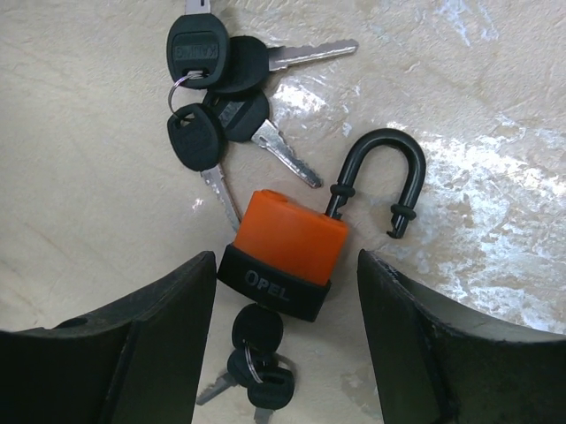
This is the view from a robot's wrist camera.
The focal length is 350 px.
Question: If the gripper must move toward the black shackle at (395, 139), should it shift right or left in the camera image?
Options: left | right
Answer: right

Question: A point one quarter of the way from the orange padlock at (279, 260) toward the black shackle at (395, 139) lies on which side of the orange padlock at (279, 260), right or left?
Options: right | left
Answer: right

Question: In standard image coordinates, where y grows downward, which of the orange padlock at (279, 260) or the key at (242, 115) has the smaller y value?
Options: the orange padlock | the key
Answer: the key

